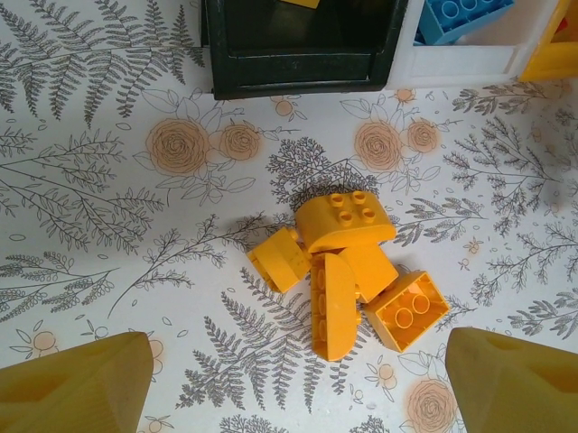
The physical width of the yellow-orange lego at (x=406, y=310) comes out to 3.5 cm.
The z-distance from the camera to the yellow-orange lego at (x=406, y=310) is 23.2 cm.
The length of the yellow-orange lego at (x=406, y=310) is about 5.1 cm.
